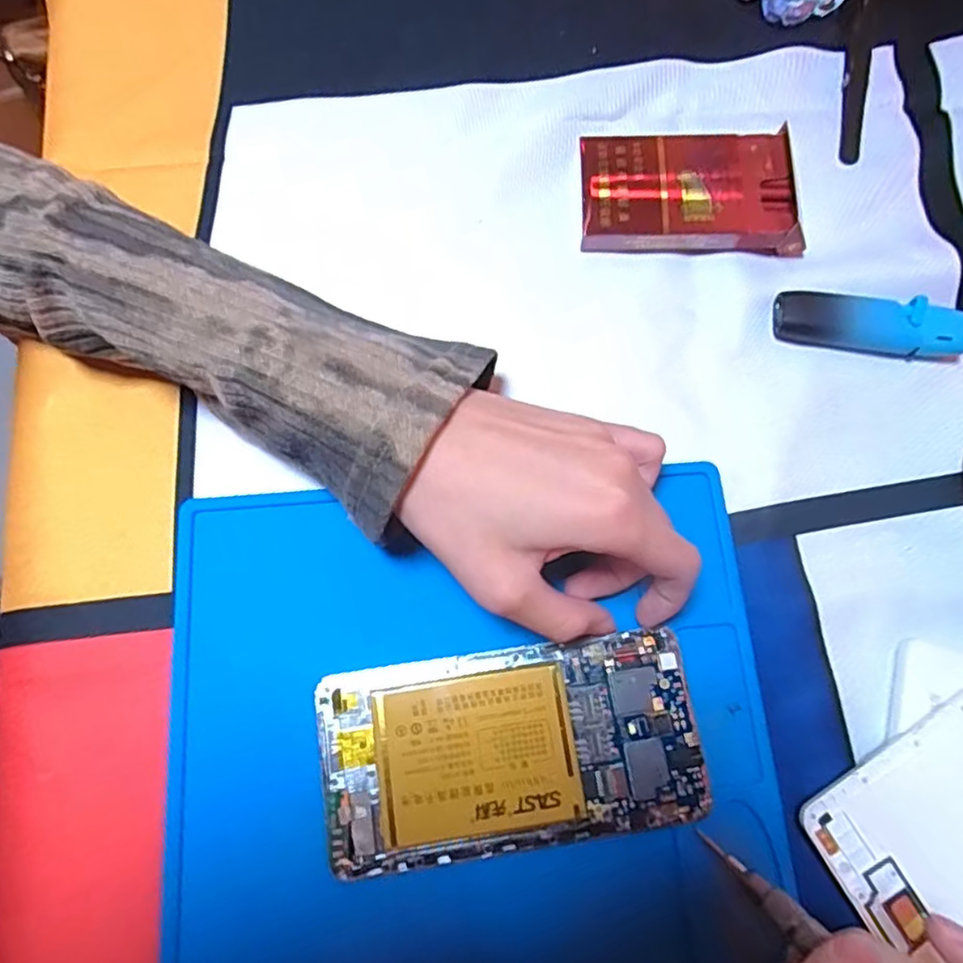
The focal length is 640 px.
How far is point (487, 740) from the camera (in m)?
0.239
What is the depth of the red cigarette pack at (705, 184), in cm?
30.6
